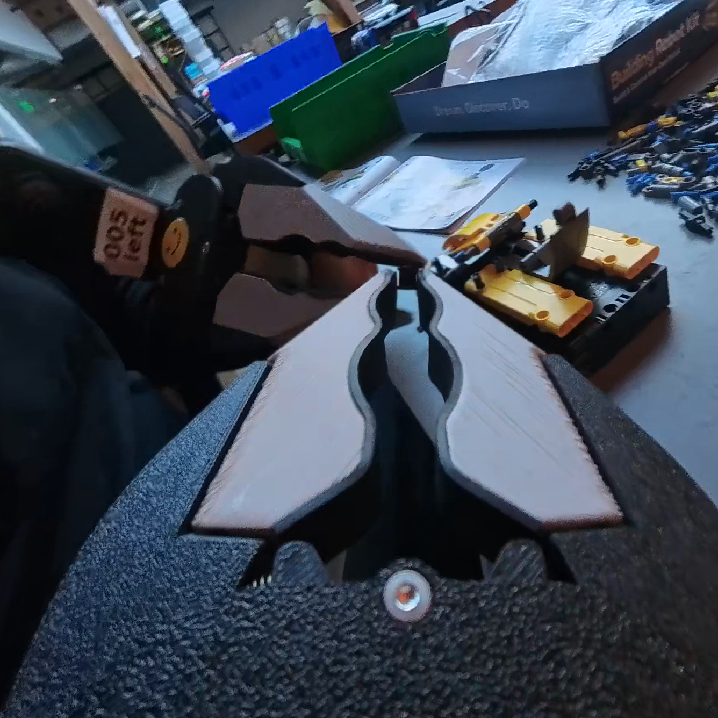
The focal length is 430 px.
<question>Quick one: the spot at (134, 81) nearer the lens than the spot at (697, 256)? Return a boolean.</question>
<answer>False</answer>
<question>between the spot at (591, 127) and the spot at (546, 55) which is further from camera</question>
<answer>spot at (546, 55)</answer>
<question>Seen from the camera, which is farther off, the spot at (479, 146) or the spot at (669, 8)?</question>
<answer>spot at (479, 146)</answer>
